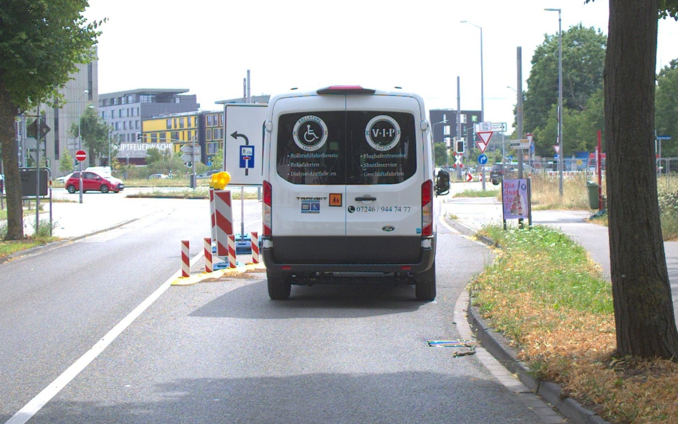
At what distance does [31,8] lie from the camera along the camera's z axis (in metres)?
29.7

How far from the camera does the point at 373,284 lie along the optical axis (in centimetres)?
1636

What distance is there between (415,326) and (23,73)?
18025 millimetres

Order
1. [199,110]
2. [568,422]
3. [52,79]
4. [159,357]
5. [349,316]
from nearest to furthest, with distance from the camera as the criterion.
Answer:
[568,422], [159,357], [349,316], [199,110], [52,79]

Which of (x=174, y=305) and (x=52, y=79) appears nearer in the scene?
(x=174, y=305)

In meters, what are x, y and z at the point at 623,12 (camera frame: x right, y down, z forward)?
(1.90, -1.32, 9.37)

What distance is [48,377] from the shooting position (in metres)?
10.3

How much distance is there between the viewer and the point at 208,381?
10204 millimetres

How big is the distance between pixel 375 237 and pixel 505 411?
6368 millimetres

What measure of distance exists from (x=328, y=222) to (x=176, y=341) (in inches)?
125

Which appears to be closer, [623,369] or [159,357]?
[623,369]

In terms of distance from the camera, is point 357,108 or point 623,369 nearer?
point 623,369

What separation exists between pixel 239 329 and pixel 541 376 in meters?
4.66

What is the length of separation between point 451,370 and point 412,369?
1.11 ft

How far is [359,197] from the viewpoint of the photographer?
15.3 meters

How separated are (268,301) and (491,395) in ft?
23.2

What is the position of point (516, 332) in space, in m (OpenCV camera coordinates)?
(1.58, 1.07, 12.51)

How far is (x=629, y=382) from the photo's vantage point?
29.5 ft

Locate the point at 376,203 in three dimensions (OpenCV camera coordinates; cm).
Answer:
(40, -9, 1529)

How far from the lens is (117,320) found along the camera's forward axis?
14.5 m

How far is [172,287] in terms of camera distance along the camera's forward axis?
1868cm

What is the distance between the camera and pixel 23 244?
30.4 meters

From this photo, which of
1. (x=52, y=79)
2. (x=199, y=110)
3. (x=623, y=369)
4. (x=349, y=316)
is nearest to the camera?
(x=623, y=369)
